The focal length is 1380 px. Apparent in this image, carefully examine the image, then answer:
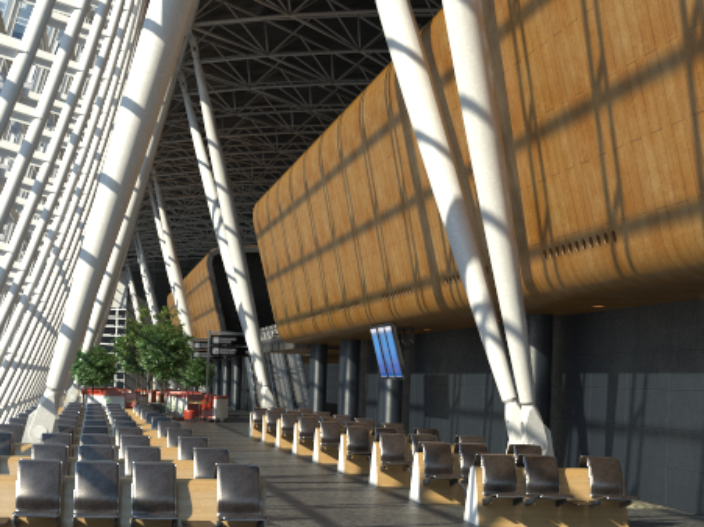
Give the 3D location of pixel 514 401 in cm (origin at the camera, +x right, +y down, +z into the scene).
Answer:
(264, 226, 2253)

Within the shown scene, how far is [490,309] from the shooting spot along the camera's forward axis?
2283 cm

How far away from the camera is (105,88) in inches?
837

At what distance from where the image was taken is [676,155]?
15.8 meters

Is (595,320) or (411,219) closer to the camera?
(595,320)

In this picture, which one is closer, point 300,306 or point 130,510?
point 130,510

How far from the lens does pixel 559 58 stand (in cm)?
1862

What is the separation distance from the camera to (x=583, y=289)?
782 inches

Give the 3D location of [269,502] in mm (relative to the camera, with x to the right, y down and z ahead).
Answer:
(-1136, 3300, 18740)

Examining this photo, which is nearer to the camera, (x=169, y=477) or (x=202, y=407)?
(x=169, y=477)

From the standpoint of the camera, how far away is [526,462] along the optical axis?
55.6 ft

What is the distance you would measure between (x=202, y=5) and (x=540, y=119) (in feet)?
128

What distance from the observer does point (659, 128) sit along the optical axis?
52.8 ft

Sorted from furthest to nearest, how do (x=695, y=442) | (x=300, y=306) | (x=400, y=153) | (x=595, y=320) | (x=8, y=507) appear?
(x=300, y=306) > (x=400, y=153) > (x=595, y=320) > (x=695, y=442) > (x=8, y=507)

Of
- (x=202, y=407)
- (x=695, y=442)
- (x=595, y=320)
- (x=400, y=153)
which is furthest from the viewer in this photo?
(x=202, y=407)

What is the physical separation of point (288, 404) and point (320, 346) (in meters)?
13.9

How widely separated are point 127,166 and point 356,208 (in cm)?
1313

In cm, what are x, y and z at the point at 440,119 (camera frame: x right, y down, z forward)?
(148, -240, 2358)

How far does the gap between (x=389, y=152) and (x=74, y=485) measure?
54.5 feet

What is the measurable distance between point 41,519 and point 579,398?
13.5 m

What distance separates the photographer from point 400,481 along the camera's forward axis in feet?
74.1

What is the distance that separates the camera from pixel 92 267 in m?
20.0

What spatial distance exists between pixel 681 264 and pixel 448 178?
734 cm
